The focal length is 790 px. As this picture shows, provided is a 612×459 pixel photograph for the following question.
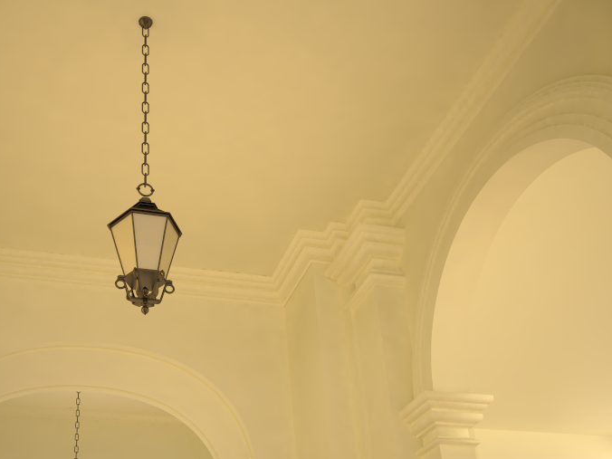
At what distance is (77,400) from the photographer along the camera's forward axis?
40.3 ft

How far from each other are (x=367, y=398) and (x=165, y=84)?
3.51 m

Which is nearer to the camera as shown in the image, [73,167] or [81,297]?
[73,167]

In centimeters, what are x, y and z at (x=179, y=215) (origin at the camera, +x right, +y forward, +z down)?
(-133, 851, -15)

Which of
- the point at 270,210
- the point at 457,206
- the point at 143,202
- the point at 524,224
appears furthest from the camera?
the point at 524,224

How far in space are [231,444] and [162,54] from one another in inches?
180

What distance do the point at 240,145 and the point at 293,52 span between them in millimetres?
1169

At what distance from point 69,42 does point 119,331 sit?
3426mm

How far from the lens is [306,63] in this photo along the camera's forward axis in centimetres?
700

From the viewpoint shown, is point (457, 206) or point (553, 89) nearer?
point (553, 89)

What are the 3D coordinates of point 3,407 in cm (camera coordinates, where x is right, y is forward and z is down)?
(-487, 1220, 279)

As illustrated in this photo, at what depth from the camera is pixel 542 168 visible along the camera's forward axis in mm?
6720

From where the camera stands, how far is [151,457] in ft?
41.4

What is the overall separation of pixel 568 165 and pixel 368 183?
81.3 inches

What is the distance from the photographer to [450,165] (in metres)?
7.68

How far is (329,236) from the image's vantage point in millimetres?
8957

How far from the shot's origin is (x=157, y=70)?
6888 mm

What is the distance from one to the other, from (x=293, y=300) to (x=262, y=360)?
0.81 m

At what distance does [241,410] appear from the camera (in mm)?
8758

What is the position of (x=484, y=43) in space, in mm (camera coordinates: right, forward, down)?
(1434, 7019, -1462)

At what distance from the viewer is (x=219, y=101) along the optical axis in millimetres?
7247

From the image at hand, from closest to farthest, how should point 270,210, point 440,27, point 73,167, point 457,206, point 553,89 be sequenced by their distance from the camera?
1. point 553,89
2. point 440,27
3. point 457,206
4. point 73,167
5. point 270,210

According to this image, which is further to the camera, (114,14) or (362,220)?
(362,220)
